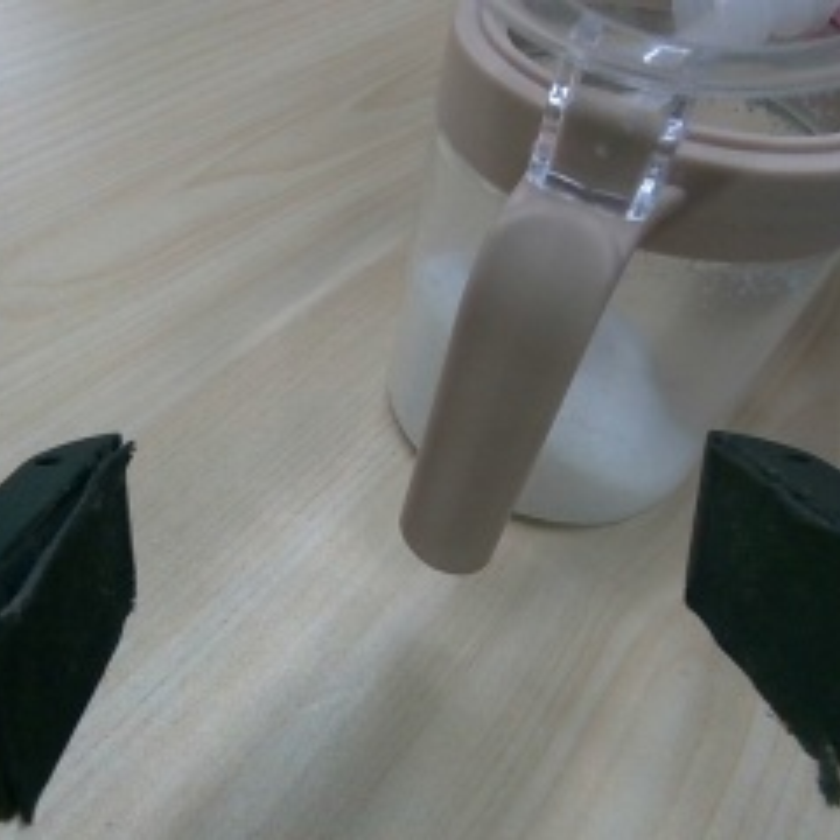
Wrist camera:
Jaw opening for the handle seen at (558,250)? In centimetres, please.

That'd be about 1.7cm.

